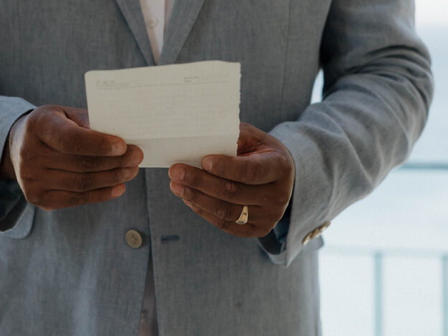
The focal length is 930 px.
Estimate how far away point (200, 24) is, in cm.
102.2
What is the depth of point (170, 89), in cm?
82.1
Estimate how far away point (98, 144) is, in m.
0.84
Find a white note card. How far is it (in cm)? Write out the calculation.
Position in the image: (169, 109)
Edge pixels: (88, 103), (237, 115)
Span in the image = sqrt((237 - 88)^2 + (115 - 103)^2) = 149 px
Actual span: about 13.4 cm
Distance from the camera = focal length * actual span / span in the image = 930 * 13.4 / 149 = 83.6 cm
